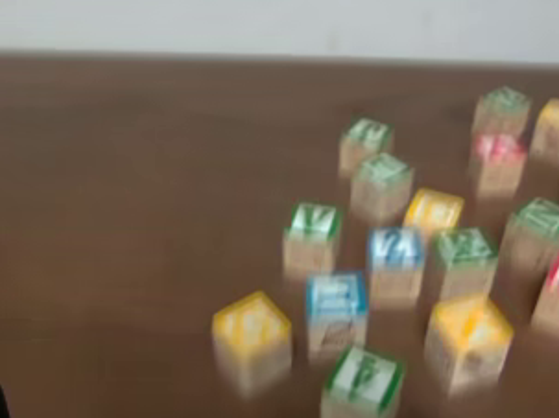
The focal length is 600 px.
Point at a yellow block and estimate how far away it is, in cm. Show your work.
Location: (251, 325)
Opposite edges: (220, 341), (282, 311)
Apparent size = √((282 - 220)² + (341 - 311)²) = 69 px
Physical size ≈ 3.4 cm
Distance from the camera = focal length × physical size / apparent size = 600 × 3.4 / 69 = 29.6 cm
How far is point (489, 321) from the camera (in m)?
0.296
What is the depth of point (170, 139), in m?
0.492
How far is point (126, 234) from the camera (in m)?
0.401
